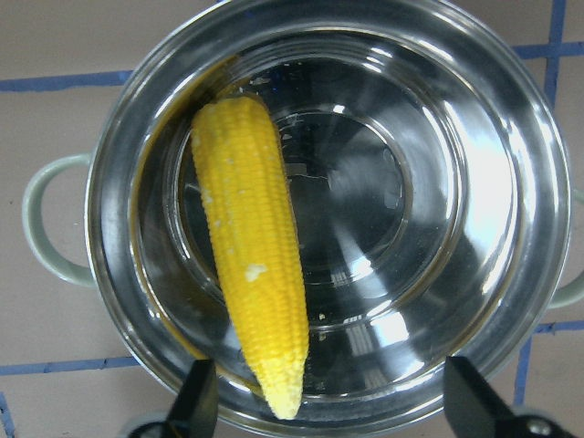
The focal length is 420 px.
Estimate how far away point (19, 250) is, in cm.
34.6
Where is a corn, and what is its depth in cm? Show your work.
Position in the image: (234, 137)
Edges: (227, 99), (286, 418)
Size in the image = sqrt((286 - 227)**2 + (418 - 99)**2) = 324 px
Actual size ~ 16.7 cm
Distance = focal length * actual size / size in the image = 420 * 16.7 / 324 = 21.6 cm
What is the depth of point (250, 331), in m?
0.214
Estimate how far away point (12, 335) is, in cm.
36.7
